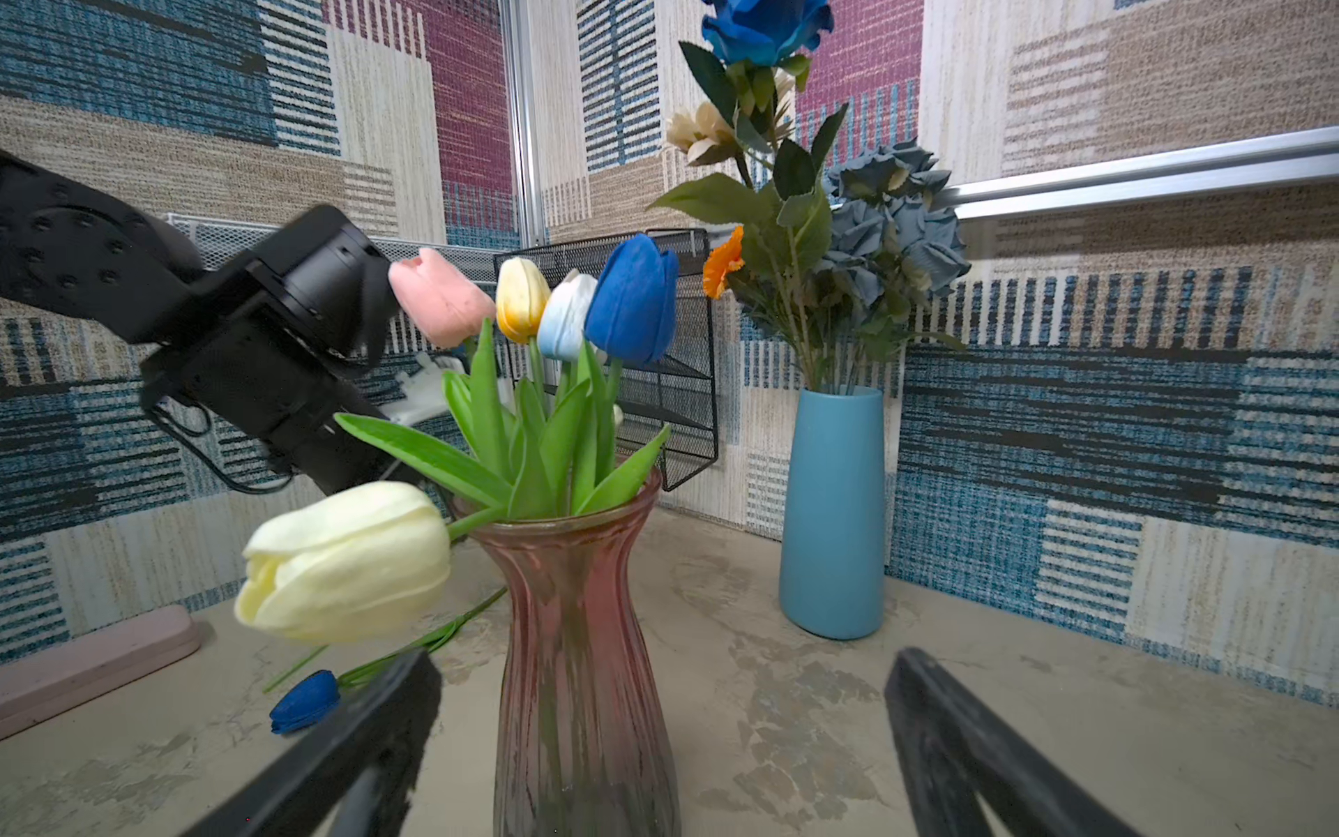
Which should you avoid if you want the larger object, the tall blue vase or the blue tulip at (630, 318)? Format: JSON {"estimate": "the blue tulip"}
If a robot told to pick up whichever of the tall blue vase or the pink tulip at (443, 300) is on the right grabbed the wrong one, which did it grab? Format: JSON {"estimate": "the pink tulip"}
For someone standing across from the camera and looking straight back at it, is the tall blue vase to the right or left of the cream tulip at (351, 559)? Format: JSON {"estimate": "left"}
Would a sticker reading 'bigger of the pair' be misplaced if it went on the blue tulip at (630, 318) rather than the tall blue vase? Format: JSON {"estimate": "yes"}
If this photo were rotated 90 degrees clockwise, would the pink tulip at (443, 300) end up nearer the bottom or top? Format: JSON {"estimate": "top"}
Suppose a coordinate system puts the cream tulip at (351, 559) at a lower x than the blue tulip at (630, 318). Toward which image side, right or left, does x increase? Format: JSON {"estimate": "right"}
